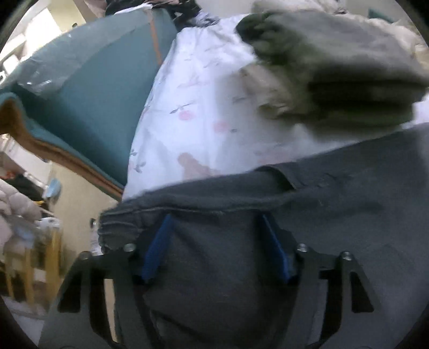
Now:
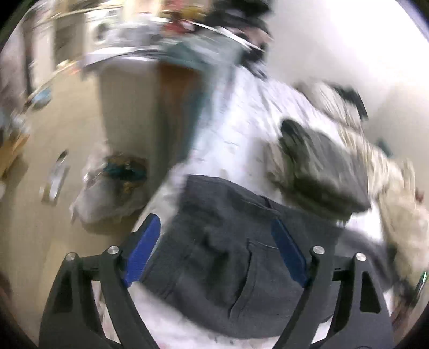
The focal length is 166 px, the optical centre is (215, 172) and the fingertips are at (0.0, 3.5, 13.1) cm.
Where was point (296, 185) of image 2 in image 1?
[319, 99]
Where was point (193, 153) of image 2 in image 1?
[129, 160]
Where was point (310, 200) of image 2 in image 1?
[355, 113]
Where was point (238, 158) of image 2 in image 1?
[202, 118]
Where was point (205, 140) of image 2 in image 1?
[143, 131]
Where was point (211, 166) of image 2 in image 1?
[161, 162]
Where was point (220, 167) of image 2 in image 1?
[176, 154]
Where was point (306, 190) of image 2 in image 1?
[340, 96]
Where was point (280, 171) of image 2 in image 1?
[279, 93]
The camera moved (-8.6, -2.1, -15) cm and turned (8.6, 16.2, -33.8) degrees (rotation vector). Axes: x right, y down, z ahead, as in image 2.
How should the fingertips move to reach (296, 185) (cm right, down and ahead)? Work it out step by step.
In image 1: (319, 99)
Lens distortion: too large to triangulate
Estimated depth ≈ 29.6 cm
Right of the camera ≈ 16.0 cm
Down from the camera ≈ 2.7 cm
From the fingertips = (right, down, depth) - fingertips = (16.0, 2.7, 29.6) - (0.0, 3.5, 13.1) = (16.0, -0.8, 16.5) cm
If I closed now, would that point be between the fingertips? no
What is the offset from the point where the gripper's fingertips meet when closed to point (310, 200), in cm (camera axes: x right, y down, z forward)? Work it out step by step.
In image 1: (355, 113)
Lens distortion: too large to triangulate
Estimated depth ≈ 30.5 cm
Right of the camera ≈ 20.1 cm
Down from the camera ≈ 6.0 cm
From the fingertips = (right, down, depth) - fingertips = (20.1, 6.0, 30.5) - (0.0, 3.5, 13.1) = (20.1, 2.5, 17.4) cm
If I closed now, would that point be between the fingertips? no
